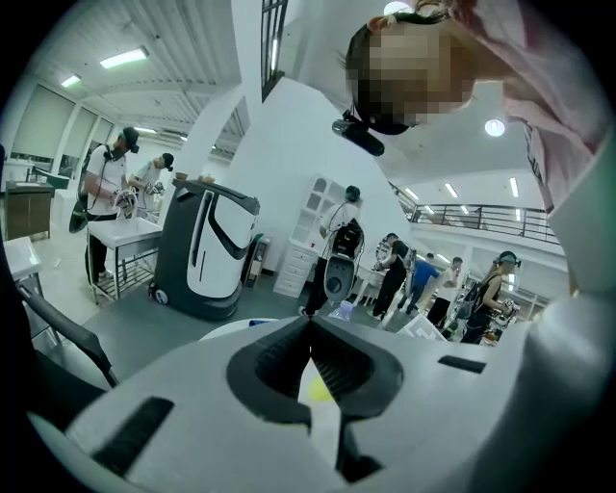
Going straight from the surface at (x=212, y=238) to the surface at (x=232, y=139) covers 3.35 m.
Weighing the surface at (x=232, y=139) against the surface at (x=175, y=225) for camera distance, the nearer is the surface at (x=175, y=225).
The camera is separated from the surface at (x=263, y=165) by 2.04 m.
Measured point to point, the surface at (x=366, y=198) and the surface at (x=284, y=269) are 1.92 m apart.
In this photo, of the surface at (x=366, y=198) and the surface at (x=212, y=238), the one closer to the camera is the surface at (x=212, y=238).
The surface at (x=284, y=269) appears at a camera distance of 1.87 m.
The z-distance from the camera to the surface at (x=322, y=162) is 2.22 m.
